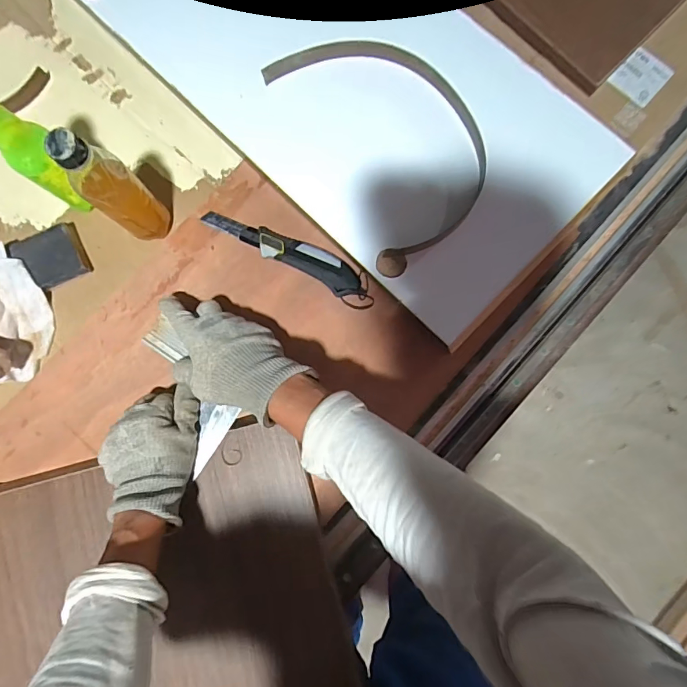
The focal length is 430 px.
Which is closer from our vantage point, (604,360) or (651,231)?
(651,231)

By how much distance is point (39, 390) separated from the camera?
51.2 cm

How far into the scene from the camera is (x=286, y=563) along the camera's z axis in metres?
0.460

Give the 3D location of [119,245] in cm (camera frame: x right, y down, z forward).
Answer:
(-28.1, -12.4, 54.5)

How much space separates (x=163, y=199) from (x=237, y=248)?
0.125 m

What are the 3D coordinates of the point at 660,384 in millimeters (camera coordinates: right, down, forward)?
(852, 110, 1168)

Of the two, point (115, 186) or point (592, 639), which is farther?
point (115, 186)

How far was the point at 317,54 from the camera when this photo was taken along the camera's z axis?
50.1cm

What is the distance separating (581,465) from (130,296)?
1.150 meters

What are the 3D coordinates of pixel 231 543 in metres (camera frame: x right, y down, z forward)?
(-0.121, 0.215, 0.467)

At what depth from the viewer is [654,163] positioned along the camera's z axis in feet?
1.852

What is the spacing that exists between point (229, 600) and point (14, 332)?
0.402 meters

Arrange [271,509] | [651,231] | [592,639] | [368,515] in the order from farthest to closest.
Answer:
[651,231] > [271,509] > [368,515] > [592,639]

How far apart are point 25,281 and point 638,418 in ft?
4.459

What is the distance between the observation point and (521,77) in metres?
0.500

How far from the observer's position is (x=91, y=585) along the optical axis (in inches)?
13.41

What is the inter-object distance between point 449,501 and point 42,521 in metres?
0.444

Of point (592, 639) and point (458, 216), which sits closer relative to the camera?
point (592, 639)

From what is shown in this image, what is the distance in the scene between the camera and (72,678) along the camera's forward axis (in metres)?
0.283

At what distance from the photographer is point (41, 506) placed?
47.2 cm

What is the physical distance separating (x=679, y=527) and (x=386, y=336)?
1162mm

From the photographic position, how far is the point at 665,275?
1171 millimetres

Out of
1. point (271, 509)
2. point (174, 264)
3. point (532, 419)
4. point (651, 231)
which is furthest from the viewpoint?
point (532, 419)
